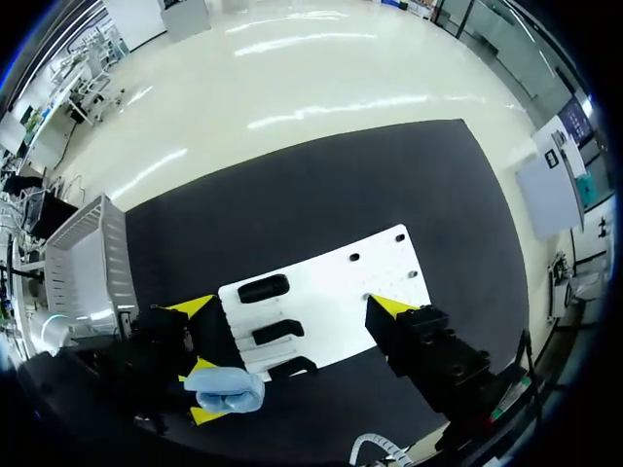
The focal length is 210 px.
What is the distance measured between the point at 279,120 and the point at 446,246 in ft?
1.212

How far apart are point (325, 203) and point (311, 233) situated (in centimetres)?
5.0

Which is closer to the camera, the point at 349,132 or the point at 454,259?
the point at 454,259

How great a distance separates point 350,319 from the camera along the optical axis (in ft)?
0.851

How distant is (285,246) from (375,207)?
0.150 metres

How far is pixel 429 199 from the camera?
0.313 m

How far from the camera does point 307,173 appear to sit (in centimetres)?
32.1

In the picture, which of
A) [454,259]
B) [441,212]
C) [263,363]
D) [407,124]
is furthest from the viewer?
[407,124]

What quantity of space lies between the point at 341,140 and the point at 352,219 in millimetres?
148

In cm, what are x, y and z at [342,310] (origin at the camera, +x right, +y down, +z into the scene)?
(5.8, 11.5, 26.3)

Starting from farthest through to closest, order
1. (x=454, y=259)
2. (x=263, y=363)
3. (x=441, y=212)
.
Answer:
(x=441, y=212) → (x=454, y=259) → (x=263, y=363)

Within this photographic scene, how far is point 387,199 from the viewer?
311 millimetres

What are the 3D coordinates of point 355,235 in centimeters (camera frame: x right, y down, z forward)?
(8.1, 1.3, 29.4)

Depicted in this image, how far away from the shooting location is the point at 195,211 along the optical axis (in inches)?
11.88

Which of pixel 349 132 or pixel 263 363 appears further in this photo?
pixel 349 132

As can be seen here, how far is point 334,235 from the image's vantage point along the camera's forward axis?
29.4cm

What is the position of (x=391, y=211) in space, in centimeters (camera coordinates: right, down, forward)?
(14.6, -2.5, 30.6)

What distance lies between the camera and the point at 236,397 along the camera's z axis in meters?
0.091

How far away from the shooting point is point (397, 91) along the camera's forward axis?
1.126 ft

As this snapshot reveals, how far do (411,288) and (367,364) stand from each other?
13.2cm

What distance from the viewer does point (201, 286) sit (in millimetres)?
270

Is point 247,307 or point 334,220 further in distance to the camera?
point 334,220

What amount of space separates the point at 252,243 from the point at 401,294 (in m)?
0.232
